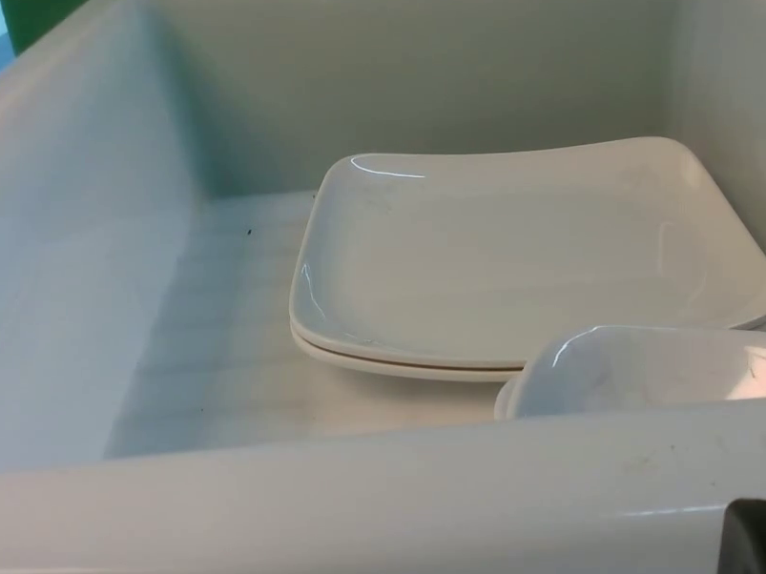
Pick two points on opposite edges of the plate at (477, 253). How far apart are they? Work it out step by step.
Real size ≈ 23.8 cm
Opposite edges: (296, 270), (755, 242)
Size in pixels = √((755 − 296)² + (270 − 242)²) = 460 px
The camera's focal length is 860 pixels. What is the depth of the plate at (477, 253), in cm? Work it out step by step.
Distance = focal length × real size / size in pixels = 860 × 23.8 / 460 = 44.5 cm
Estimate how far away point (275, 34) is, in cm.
55.1
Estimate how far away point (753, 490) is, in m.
0.142
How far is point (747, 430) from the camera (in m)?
0.153
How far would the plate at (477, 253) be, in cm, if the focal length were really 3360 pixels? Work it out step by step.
Distance = focal length × real size / size in pixels = 3360 × 23.8 / 460 = 173.8 cm
